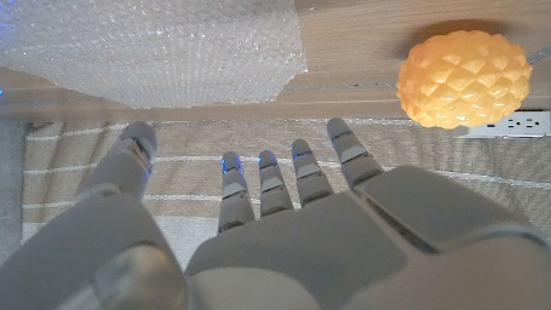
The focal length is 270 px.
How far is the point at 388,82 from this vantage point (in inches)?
17.00

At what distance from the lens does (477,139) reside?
26.78 inches

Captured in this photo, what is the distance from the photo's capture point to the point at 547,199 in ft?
2.165

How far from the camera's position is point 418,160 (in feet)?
2.289

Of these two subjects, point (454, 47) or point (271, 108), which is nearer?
point (454, 47)

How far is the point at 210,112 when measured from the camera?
66.4 cm

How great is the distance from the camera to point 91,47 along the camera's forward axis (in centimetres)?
29.7

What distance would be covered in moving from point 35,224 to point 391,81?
3.726 feet

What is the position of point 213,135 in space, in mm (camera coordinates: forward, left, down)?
(775, 185, -55)

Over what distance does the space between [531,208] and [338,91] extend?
1.732 ft

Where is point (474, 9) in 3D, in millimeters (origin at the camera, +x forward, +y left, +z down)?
(241, -163, -112)

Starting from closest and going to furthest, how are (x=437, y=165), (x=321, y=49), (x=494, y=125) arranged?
(x=321, y=49) < (x=494, y=125) < (x=437, y=165)

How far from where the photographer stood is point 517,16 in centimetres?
25.2

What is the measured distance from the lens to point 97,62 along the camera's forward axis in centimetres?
33.8

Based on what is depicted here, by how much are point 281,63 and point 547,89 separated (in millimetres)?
423

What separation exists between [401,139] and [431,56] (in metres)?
0.478

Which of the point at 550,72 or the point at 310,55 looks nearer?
the point at 310,55

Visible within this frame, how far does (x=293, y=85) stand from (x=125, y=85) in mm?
292

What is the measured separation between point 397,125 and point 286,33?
1.731 ft

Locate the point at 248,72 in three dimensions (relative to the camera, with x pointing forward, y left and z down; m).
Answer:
(0.373, 0.039, -0.107)

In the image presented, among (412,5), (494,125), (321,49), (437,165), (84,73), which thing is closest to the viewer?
(412,5)

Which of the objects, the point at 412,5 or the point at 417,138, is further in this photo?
the point at 417,138

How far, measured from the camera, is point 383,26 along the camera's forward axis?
264 millimetres
